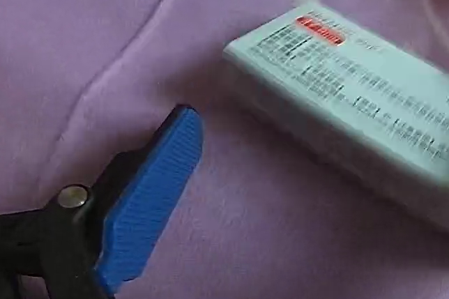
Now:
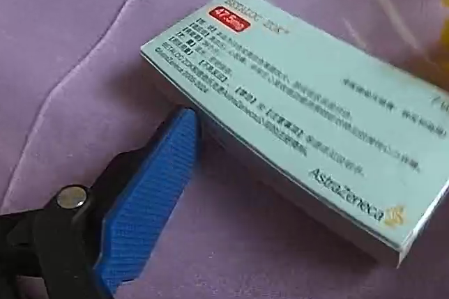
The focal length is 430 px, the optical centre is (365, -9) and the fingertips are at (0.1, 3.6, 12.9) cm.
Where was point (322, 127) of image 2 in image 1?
[442, 140]
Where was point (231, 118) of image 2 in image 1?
[360, 125]
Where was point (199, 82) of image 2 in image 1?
[314, 87]
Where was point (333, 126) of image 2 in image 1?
out of view
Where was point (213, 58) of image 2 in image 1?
[321, 65]
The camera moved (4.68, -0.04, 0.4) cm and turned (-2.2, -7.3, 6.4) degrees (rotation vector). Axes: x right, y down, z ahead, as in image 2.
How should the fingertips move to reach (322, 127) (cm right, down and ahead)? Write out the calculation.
In image 1: (442, 140)
Lens distortion: large, but it mostly cancels out here
Without the rotation = (442, 140) rotated by (2.2, 7.3, -6.4) degrees = (515, 114)
Parallax in x = 515 - 322 = 193 px
Pixels from centre = 515 - 365 = 150 px
Depth = (focal length * move right - pixels from centre * move ahead) / parallax = (430 * 4.68 - 150 * 0.4) / 193 = (2012.4 - 60) / 193 = 1952.4 / 193 = 10.1 cm
Right of the camera = (x - centre x) * depth / focal length = (322 - 365) * 10.1 / 430 = -1.0 cm
Down from the camera = (y - centre y) * depth / focal length = (127 - (-9)) * 10.1 / 430 = 3.2 cm
From the fingertips = (right, down, depth) - fingertips = (-1.0, 3.2, 10.1) - (0.1, 3.6, 12.9) = (-1.1, -0.4, -2.8) cm
Between the fingers? maybe
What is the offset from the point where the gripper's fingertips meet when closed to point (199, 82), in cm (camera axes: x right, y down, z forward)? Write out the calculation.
In image 1: (314, 87)
Lens distortion: large, but it mostly cancels out here
Without the rotation = (314, 87) rotated by (2.2, 7.3, -6.4) degrees = (379, 71)
Parallax in x = 379 - 199 = 180 px
Pixels from centre = 379 - 365 = 14 px
Depth = (focal length * move right - pixels from centre * move ahead) / parallax = (430 * 4.68 - 14 * 0.4) / 180 = (2012.4 - 5.6) / 180 = 2006.8 / 180 = 11.1 cm
Right of the camera: about -4.6 cm
Down from the camera: about 2.5 cm
From the fingertips = (right, down, depth) - fingertips = (-4.6, 2.5, 11.1) - (0.1, 3.6, 12.9) = (-4.7, -1.1, -1.8) cm
Between the fingers? maybe
